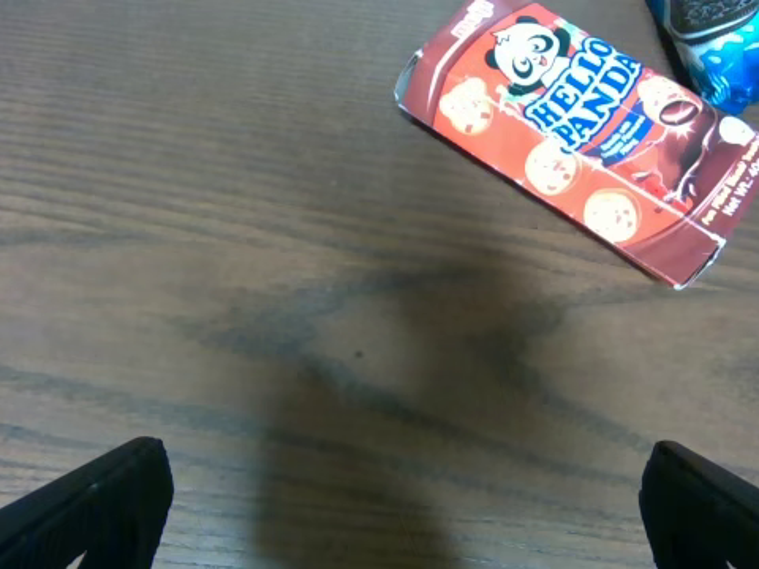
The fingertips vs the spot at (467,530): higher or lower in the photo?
higher
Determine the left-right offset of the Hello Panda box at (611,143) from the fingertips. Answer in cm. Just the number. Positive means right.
8.1
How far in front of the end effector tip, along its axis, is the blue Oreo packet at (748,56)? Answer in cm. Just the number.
17.5
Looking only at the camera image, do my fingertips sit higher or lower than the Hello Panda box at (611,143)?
lower
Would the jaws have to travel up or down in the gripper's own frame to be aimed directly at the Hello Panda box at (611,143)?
up
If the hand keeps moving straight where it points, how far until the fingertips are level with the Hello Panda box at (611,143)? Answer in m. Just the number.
0.131
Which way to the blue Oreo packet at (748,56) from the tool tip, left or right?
right
